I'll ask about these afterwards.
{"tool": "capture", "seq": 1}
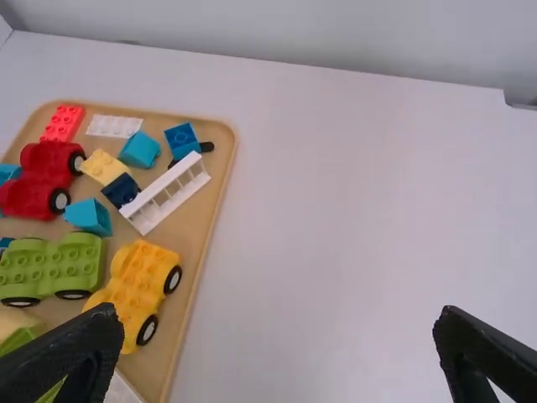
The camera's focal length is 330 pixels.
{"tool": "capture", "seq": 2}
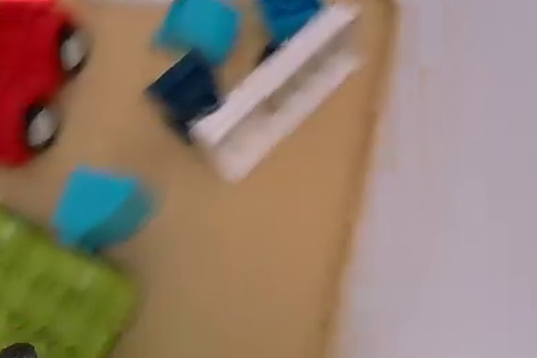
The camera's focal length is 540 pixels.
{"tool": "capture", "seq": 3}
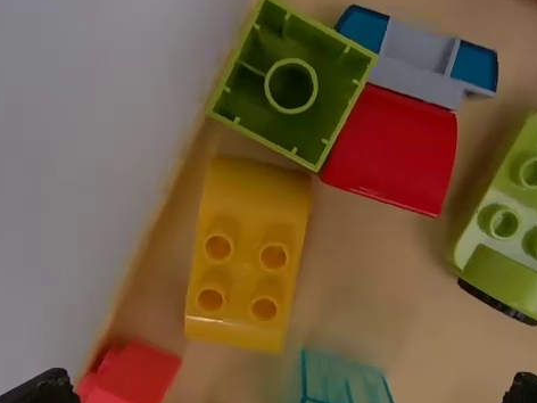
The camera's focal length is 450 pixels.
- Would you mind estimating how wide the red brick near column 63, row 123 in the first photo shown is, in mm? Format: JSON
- {"estimate_mm": 36}
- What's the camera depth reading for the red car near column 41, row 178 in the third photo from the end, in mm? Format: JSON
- {"estimate_mm": 355}
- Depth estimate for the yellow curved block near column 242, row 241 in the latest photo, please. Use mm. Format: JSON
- {"estimate_mm": 133}
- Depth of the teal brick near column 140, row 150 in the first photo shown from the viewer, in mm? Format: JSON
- {"estimate_mm": 365}
